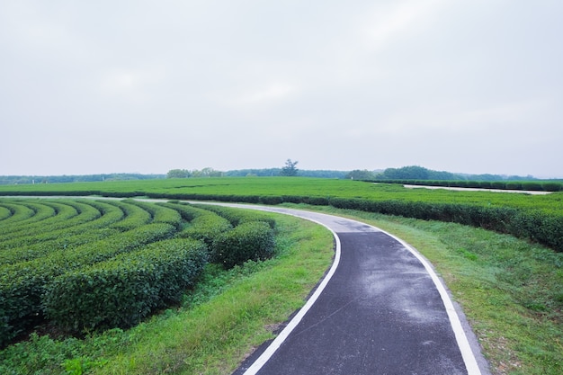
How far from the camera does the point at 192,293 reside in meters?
8.49

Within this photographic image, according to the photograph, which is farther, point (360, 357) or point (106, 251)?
point (106, 251)

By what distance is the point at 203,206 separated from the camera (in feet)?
78.9

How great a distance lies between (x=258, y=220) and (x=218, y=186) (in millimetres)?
39111

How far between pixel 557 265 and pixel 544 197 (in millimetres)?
10263

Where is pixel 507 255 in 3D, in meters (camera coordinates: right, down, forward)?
(7.02, 2.12, 9.58)

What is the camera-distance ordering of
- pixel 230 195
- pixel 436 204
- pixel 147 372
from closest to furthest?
pixel 147 372 → pixel 436 204 → pixel 230 195

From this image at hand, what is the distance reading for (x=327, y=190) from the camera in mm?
36906

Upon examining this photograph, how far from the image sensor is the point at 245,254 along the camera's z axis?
10.4 metres

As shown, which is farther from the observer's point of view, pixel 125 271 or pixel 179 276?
pixel 179 276

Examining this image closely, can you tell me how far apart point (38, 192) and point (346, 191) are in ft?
175

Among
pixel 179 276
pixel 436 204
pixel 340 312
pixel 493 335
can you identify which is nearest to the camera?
pixel 493 335

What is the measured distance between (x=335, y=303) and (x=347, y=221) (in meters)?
12.5

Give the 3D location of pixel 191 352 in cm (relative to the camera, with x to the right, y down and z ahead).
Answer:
(-128, 234, 436)

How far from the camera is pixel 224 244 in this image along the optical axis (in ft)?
34.0

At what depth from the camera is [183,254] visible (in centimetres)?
798

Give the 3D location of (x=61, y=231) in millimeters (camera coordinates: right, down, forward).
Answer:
(-9296, 1863, 13047)

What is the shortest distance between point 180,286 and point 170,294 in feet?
1.53

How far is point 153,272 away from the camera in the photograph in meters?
6.69

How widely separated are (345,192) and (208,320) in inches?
1004

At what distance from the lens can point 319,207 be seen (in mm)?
26406

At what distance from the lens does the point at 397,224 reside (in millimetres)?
17234

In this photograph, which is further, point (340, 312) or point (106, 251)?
point (106, 251)
